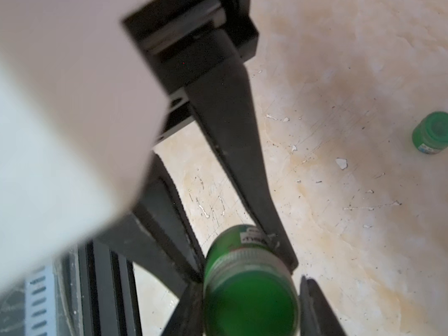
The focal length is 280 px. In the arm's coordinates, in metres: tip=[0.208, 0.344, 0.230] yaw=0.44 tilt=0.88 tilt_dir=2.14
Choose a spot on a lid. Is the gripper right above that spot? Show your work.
Lid: pixel (251, 319)
Spot straight below the gripper: (249, 298)
Offset right in the image: about 0.002 m
Offset up in the image: about -0.005 m
Image right, in the arm's axes = (cos(yaw), sin(yaw)) = (cos(0.44), sin(0.44)) = (0.905, 0.426)
Image up, in the arm's axes = (-sin(yaw), cos(yaw)) = (-0.426, 0.905)
Move = offset right * image right + offset up * image up = 0.002 * (0.905, 0.426) + (-0.005) * (-0.426, 0.905) = (0.004, -0.004) m
New position = tip + move = (0.208, 0.344) + (0.004, -0.004) = (0.212, 0.340) m
Distance to move = sqrt(0.004^2 + (-0.004)^2) = 0.006 m
Lined up (within 0.02 m)? 0.006 < 0.02, so yes
